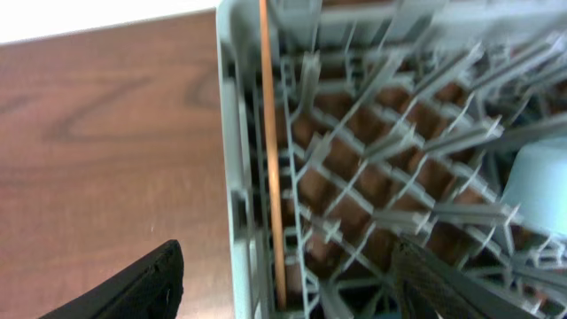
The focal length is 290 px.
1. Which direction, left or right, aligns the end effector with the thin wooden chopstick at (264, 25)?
Left for the thin wooden chopstick at (264, 25).
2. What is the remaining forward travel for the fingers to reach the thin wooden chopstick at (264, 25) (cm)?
Approx. 14.1 centimetres.
